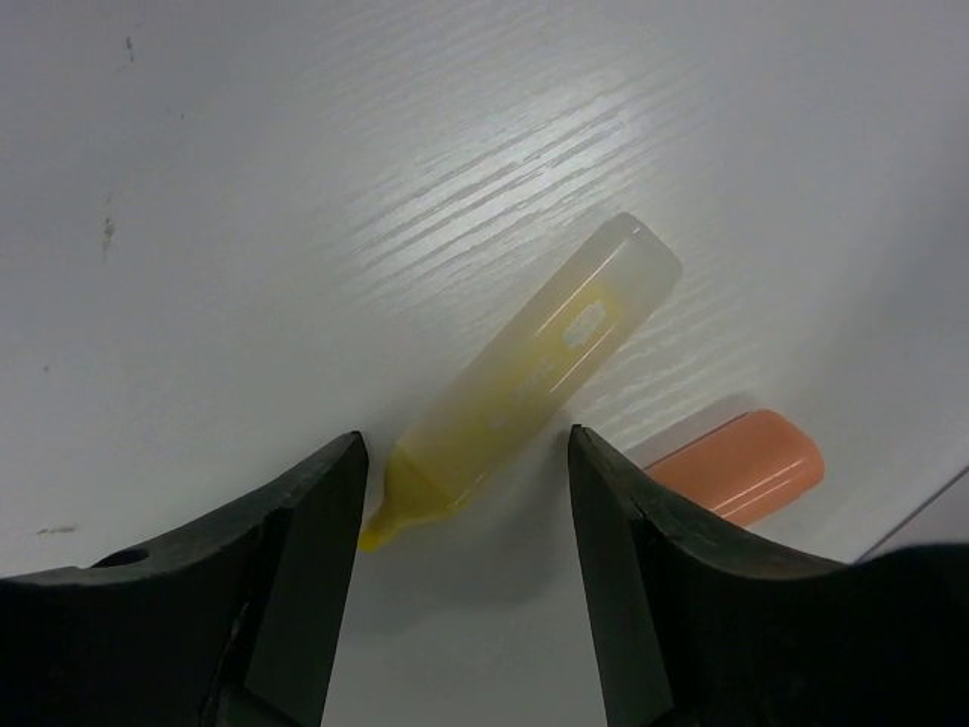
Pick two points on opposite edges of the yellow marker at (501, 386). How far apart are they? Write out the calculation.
Real size ≈ 2.4 cm
Endpoints: (474, 360), (543, 426)
Apparent size = √((543 − 474)² + (426 − 360)²) = 95 px
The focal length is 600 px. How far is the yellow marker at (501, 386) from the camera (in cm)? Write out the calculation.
Depth = focal length × real size / apparent size = 600 × 2.4 / 95 = 15.2 cm
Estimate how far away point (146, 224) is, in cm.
14.5
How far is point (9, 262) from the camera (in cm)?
14.4
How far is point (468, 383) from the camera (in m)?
0.150
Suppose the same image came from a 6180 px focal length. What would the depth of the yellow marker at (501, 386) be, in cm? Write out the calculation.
Depth = focal length × real size / apparent size = 6180 × 2.4 / 95 = 156.1 cm
